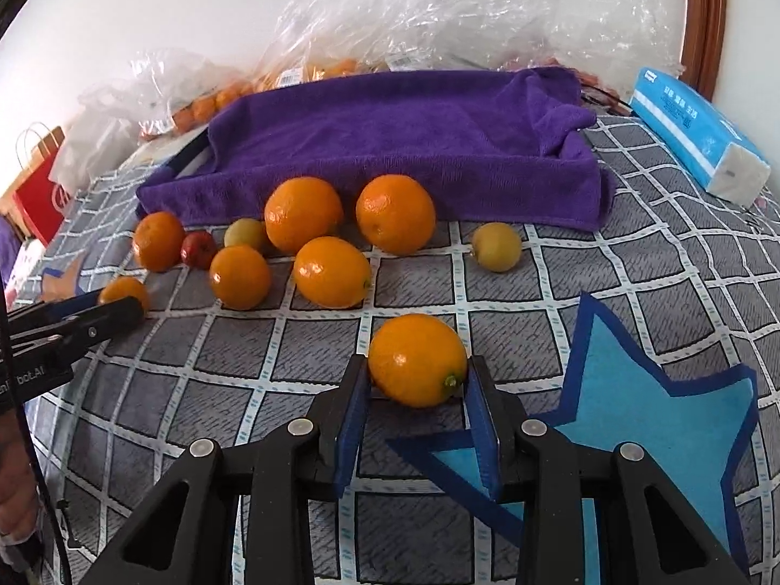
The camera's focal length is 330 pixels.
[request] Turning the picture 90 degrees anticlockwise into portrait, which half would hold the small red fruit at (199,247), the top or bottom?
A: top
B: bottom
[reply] B
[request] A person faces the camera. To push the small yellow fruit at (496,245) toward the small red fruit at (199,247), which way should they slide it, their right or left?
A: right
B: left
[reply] A
